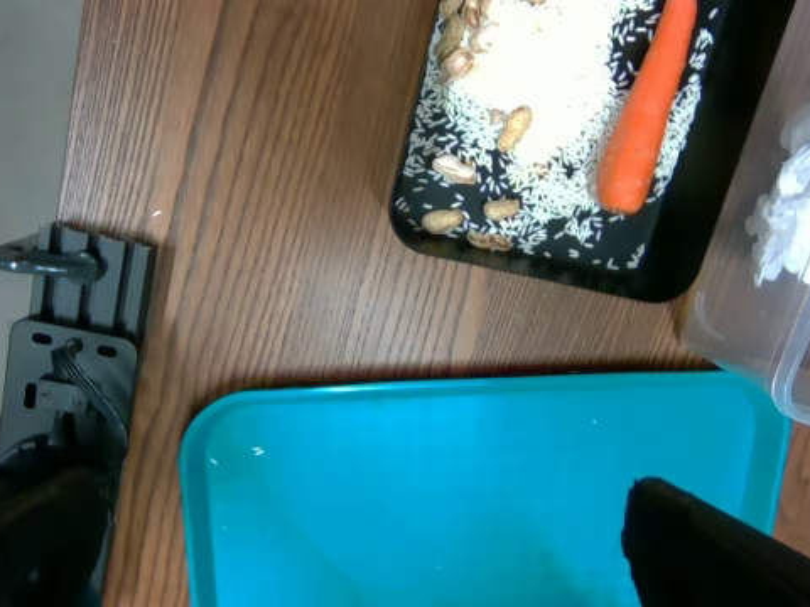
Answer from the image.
Q1. how far up or down should you move the gripper, in its own frame, to line up on the orange carrot located at <628, 162>? Use mm.
A1. up by 9 mm

Q2. I need the approach-axis distance from the fingertips to the teal tray located at <415, 494>.
Options: 137 mm | 323 mm | 211 mm | 495 mm
A2. 211 mm

Q3. lateral offset of the teal tray located at <415, 494> from the gripper fingers?
Options: right by 34 mm | left by 34 mm
A3. right by 34 mm

Q4. Estimate how far the orange carrot located at <628, 162> sits to the left or right of the gripper tips.
Options: left by 149 mm | right by 149 mm
A4. right by 149 mm

